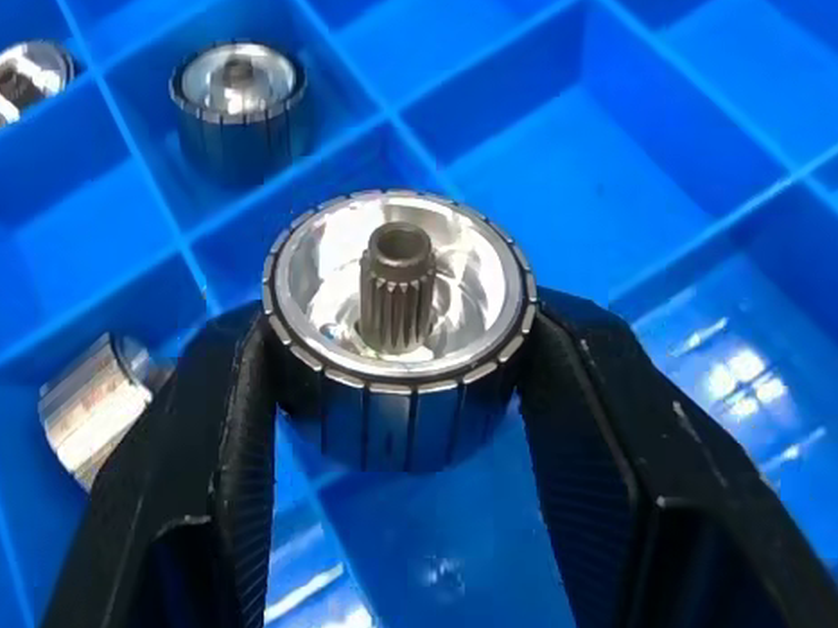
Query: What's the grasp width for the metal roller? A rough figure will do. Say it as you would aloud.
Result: Thirty-three millimetres.
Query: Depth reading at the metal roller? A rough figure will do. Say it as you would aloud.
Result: Ninety-two millimetres.
